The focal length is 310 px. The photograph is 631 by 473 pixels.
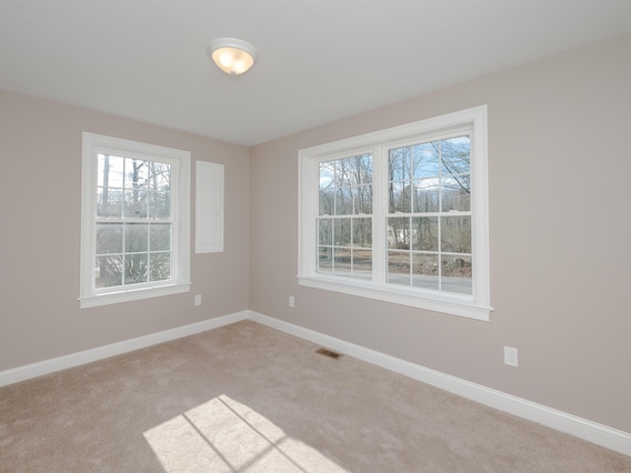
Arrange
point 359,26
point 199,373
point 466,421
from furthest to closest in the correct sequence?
point 199,373 > point 466,421 > point 359,26

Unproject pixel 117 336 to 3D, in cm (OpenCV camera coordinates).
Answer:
(-211, 107, 315)

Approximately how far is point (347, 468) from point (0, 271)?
123 inches

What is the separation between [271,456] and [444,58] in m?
2.85

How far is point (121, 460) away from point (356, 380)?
5.89 ft

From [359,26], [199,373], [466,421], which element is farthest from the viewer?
[199,373]

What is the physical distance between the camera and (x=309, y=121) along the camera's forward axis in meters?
3.45

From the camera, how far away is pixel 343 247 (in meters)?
3.57

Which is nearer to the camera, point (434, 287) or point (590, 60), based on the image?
point (590, 60)

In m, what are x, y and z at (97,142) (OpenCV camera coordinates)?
(-2.23, -0.96, 3.01)

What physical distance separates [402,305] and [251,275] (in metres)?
2.34

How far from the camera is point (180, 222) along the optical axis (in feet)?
12.3

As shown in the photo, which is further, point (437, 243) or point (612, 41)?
point (437, 243)

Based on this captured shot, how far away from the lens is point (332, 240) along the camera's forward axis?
12.1ft

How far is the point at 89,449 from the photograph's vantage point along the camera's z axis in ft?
5.88

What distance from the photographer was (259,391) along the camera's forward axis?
98.7 inches

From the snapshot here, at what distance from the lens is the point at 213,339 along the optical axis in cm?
360

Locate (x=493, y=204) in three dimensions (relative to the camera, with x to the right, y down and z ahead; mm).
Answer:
(1366, -244, 2424)

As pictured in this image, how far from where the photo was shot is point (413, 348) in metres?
2.83

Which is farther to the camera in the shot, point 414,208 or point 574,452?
point 414,208

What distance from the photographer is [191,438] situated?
1935mm

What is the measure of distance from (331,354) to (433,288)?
1274 millimetres

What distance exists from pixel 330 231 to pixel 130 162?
2425 mm
